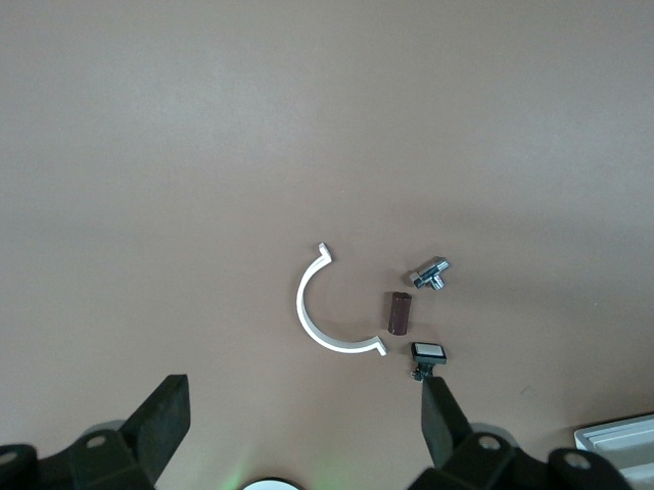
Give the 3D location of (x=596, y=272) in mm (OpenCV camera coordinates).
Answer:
(402, 34, 594)

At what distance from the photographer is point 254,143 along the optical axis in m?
0.572

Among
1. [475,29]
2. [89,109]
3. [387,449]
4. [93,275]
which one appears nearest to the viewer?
[475,29]

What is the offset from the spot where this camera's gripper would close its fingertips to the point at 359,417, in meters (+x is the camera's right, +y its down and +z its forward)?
(0.059, 0.222, 0.504)

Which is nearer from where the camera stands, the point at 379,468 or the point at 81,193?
the point at 81,193

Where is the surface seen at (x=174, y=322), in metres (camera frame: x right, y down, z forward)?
(-0.254, 0.119, 0.643)

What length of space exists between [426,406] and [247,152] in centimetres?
49.9

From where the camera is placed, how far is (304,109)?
0.558 meters

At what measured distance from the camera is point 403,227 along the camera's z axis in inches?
23.25

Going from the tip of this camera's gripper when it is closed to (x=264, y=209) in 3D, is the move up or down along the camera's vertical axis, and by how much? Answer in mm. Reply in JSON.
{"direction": "up", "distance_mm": 122}

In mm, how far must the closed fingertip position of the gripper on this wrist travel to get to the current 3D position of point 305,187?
447

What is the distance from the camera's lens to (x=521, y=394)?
0.646 meters

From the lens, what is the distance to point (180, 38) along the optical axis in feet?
1.780

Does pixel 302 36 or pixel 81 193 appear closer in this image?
pixel 302 36

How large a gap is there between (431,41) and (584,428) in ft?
2.156

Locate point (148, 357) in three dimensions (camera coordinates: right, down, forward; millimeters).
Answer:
(-304, 182, 660)

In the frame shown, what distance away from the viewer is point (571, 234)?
582mm

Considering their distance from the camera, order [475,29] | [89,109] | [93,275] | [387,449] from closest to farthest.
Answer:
[475,29]
[89,109]
[93,275]
[387,449]

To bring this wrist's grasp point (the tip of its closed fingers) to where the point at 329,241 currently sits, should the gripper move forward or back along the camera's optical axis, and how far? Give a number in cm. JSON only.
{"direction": "forward", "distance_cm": 43.6}

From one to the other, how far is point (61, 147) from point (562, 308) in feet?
2.619

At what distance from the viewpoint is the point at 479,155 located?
1.843 ft

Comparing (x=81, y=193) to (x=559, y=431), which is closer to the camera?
(x=81, y=193)

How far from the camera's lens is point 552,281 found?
23.62 inches

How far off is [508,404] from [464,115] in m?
0.468

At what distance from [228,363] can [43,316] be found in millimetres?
317

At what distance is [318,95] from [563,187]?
375 millimetres

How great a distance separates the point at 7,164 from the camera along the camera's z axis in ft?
1.949
